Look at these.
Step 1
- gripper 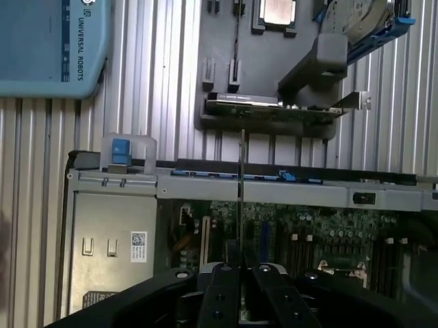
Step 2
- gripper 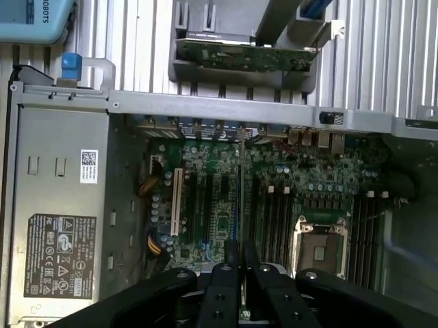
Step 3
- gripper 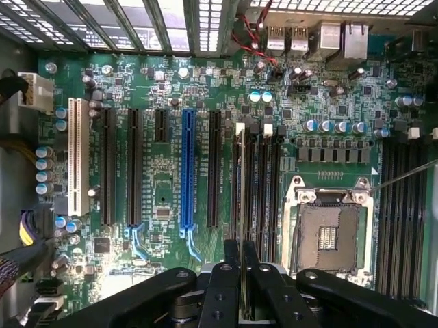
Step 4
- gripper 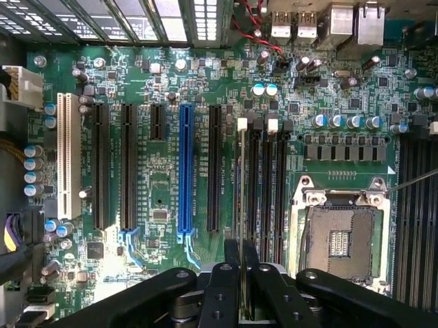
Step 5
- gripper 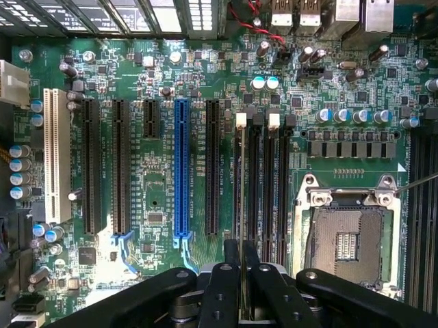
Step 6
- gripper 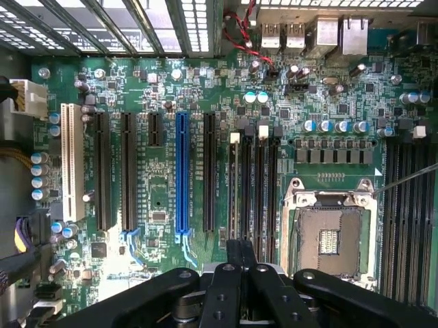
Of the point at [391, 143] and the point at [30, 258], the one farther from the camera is the point at [391, 143].
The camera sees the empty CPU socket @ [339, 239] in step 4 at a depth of 0.20 m.
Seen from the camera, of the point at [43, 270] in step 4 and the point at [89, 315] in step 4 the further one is the point at [43, 270] in step 4.
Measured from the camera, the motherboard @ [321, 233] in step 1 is 0.38 m away.
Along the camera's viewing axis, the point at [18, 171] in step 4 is 0.19 m out.
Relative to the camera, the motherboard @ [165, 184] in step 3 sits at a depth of 0.21 m.
